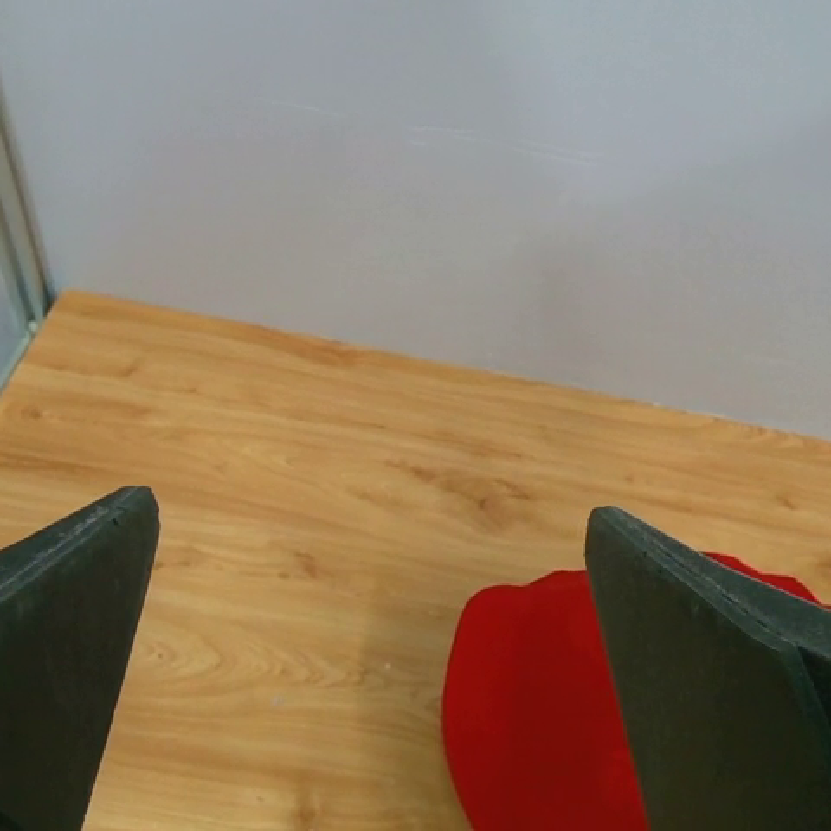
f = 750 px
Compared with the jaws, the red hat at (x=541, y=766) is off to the right.
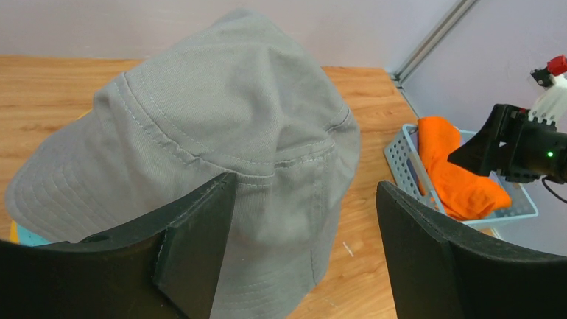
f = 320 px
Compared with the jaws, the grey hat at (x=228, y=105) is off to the left.
